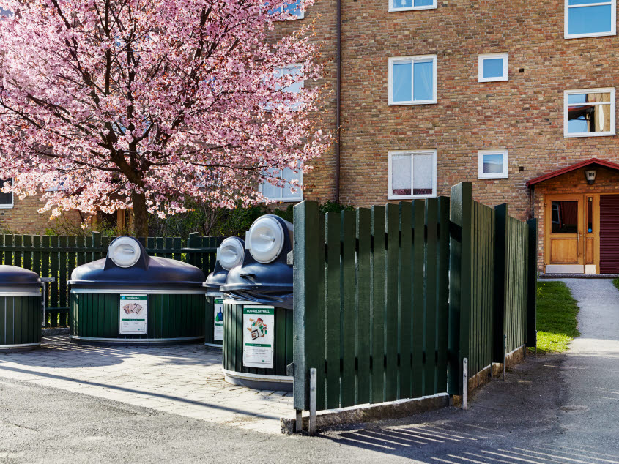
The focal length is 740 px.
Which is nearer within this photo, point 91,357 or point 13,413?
point 13,413

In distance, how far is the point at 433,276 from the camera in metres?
6.50

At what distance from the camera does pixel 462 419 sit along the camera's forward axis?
241 inches

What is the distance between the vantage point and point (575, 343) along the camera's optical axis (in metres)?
11.3

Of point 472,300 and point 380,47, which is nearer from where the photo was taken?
point 472,300

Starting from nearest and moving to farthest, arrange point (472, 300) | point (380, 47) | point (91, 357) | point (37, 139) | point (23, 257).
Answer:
point (472, 300)
point (91, 357)
point (23, 257)
point (37, 139)
point (380, 47)

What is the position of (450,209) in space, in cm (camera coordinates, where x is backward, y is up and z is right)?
(-668, 20, 127)

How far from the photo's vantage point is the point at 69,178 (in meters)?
16.5

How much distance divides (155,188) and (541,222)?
13.1 metres

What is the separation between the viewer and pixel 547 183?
76.2 feet

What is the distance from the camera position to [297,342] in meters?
5.63

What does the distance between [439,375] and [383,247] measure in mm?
1342

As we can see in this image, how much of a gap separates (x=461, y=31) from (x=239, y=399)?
64.3 ft

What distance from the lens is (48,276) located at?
1256 centimetres

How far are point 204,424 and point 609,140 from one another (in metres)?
20.3

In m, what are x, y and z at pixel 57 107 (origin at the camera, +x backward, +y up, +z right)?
(-15.26, 2.60, -5.27)

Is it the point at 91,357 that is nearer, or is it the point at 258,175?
the point at 91,357

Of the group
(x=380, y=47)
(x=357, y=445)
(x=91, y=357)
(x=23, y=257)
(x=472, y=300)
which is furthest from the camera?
(x=380, y=47)

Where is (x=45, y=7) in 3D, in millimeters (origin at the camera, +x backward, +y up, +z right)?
(-15536, 4790, -5642)

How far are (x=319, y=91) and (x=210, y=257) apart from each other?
1162 cm

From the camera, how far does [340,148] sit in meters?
24.6

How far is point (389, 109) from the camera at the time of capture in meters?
24.4

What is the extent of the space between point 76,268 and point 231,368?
4.94 m
